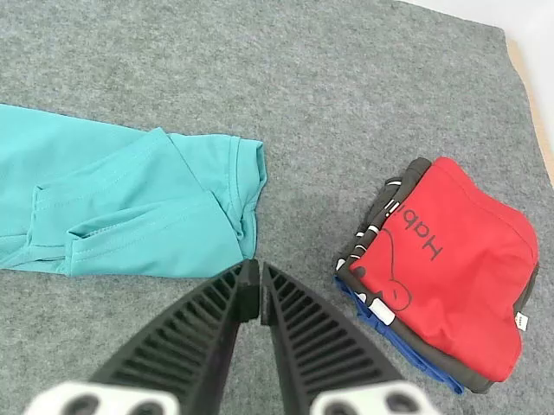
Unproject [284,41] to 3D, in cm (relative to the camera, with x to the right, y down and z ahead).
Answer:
(-0.1, -18.8, 44.0)

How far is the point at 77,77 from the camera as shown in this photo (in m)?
0.348

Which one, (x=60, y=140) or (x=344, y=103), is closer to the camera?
(x=60, y=140)

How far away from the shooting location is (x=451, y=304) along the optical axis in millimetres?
315

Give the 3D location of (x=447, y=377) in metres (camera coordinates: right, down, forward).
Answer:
(0.137, 0.144, 0.333)

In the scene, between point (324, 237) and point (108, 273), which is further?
point (324, 237)

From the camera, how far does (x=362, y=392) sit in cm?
7.5

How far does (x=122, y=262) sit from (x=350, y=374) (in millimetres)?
248

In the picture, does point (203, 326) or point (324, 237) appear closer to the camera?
point (203, 326)

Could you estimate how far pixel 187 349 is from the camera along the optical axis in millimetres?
92

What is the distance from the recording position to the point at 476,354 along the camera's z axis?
29.8 cm

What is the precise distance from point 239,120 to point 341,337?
31.6cm

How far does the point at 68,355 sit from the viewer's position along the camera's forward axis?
0.896 feet

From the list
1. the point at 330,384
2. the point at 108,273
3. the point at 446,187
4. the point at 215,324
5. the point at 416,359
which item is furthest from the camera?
the point at 446,187

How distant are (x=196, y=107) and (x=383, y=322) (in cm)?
25.9

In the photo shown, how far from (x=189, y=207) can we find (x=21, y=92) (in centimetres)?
17.2

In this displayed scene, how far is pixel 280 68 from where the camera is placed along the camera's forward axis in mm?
424

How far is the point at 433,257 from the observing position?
0.342 meters

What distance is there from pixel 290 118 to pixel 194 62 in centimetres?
11.1

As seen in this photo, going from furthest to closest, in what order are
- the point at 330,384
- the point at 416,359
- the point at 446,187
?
the point at 446,187
the point at 416,359
the point at 330,384

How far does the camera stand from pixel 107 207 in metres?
0.311

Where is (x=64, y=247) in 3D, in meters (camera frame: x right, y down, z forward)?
(-0.162, 0.029, 0.287)

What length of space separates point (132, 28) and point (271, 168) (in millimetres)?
194
